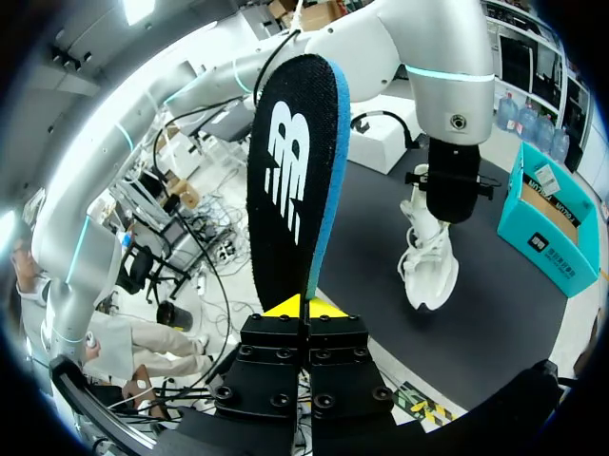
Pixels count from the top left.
The distance from the camera to the point at (361, 285) is 0.5 metres.
The distance from the camera to the point at (222, 266) is 1.7 metres.
The distance from the camera to the point at (144, 310) is 1.8 metres.
The distance from the camera to the point at (371, 291) is 0.4 metres.
The distance from the camera to the point at (151, 294) is 1.9 metres.
The distance from the camera to the point at (188, 310) is 1.6 metres.
The distance of the point at (361, 285) from the point at (222, 266) is about 1.6 metres.
The point at (151, 294) and the point at (144, 310) sit about 0.3 metres from each other.
